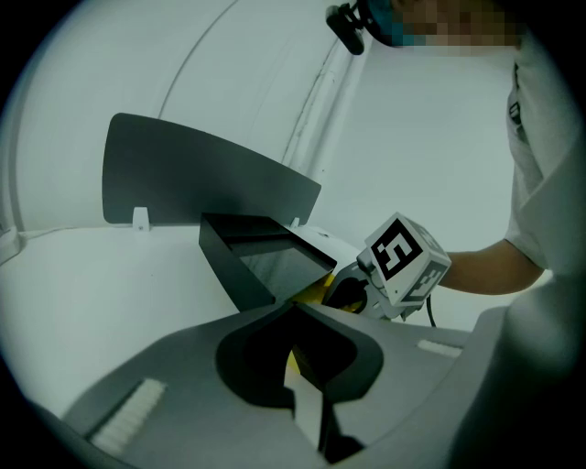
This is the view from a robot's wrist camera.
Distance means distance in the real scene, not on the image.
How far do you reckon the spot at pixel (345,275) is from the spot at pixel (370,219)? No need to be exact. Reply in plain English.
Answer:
Measured point to point, the spot at pixel (345,275) and the spot at pixel (370,219) are 69 centimetres apart.
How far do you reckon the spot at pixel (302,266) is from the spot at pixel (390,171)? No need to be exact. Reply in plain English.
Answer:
Measured point to point, the spot at pixel (302,266) and the spot at pixel (390,171) are 82 centimetres apart.
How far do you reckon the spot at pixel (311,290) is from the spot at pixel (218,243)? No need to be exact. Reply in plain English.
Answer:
Measured point to point, the spot at pixel (311,290) and the spot at pixel (218,243) are 21 centimetres apart.
